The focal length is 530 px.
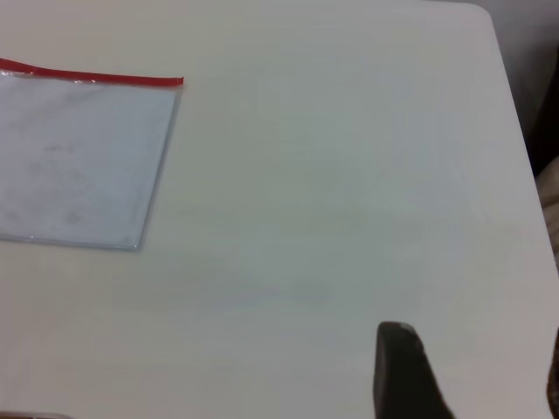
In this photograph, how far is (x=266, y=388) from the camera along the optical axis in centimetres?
46.0

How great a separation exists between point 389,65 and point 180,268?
1.217ft

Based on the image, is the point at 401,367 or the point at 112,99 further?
the point at 112,99

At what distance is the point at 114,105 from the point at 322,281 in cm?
32.4

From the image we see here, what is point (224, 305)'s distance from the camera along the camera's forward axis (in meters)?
0.498

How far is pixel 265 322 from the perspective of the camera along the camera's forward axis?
490 millimetres

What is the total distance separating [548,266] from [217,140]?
368mm

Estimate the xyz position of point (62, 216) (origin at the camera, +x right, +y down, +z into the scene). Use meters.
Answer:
(-0.216, 0.003, 0.545)

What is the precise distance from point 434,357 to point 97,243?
0.337 m

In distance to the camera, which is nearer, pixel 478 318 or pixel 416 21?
pixel 478 318

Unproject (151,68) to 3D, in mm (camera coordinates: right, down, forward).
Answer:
(-152, -180, 660)

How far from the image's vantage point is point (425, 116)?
62.8 centimetres

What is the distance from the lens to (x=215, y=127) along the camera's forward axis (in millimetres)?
613

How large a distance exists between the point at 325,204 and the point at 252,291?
0.409 ft

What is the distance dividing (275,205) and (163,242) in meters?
0.121

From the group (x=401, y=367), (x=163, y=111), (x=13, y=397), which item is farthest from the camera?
(x=163, y=111)

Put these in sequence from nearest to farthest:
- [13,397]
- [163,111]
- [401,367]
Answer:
[401,367] < [13,397] < [163,111]

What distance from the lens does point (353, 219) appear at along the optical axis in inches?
21.67

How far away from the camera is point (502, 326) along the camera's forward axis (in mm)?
492

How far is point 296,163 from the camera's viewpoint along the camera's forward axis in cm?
58.8

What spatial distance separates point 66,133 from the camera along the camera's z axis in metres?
0.603

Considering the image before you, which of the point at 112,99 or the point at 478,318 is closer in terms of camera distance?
the point at 478,318

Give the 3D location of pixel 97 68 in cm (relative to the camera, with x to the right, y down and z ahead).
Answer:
(-21.8, -17.9, 65.8)
